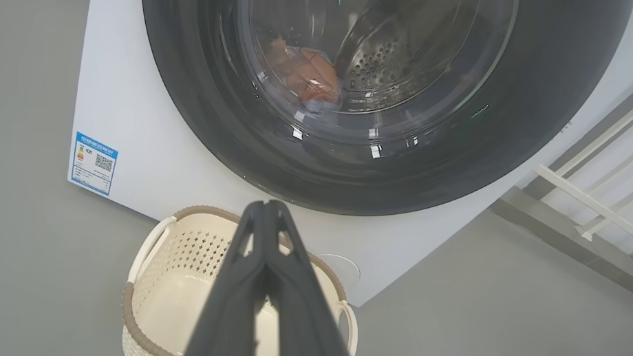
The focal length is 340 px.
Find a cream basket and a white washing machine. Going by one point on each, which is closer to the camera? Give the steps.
Cream basket: pixel (176, 266), depth ≈ 55.2 cm
White washing machine: pixel (347, 58), depth ≈ 48.3 cm
Depths: 48.3 < 55.2
Closer: white washing machine
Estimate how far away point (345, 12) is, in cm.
43.8
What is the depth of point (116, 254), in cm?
54.0
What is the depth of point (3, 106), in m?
0.637
